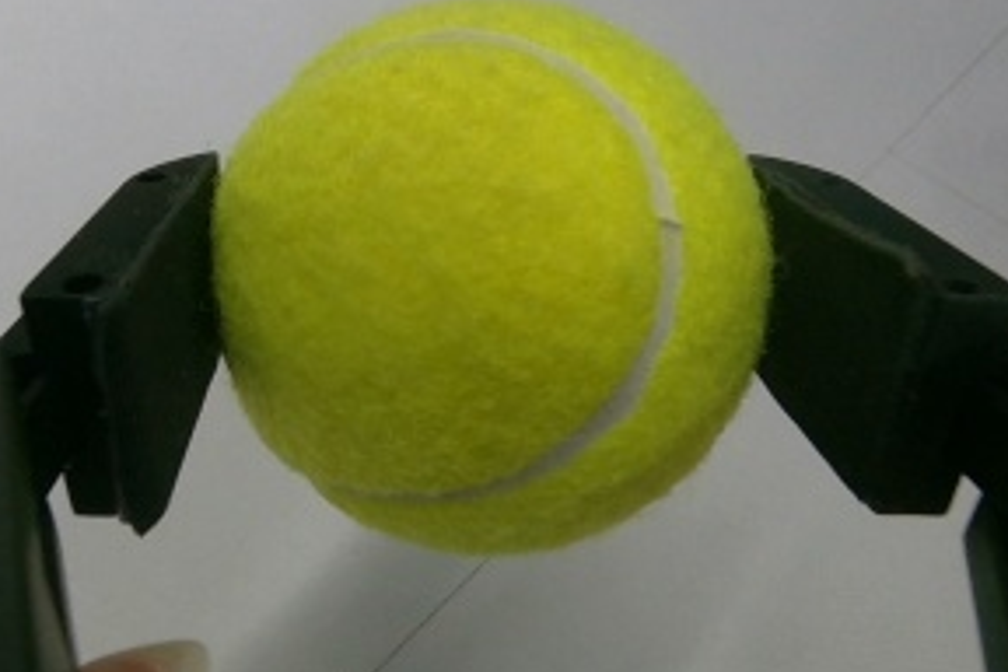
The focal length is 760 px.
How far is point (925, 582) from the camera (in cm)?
17.3
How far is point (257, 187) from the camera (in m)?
0.092
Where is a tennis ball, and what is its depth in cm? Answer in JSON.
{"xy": [495, 243], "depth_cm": 7.9}
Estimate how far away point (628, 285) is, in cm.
7.9
